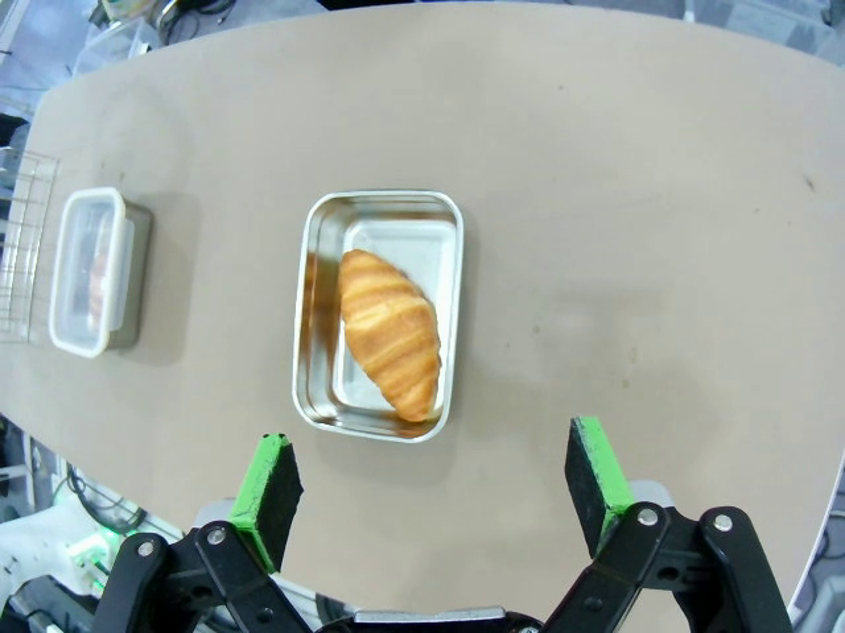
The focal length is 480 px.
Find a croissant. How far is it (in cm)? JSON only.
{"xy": [388, 317], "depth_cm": 34.9}
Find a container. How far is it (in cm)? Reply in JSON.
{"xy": [412, 230], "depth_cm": 39.3}
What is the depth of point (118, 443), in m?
0.501
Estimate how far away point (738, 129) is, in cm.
31.5
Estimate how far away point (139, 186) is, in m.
0.494
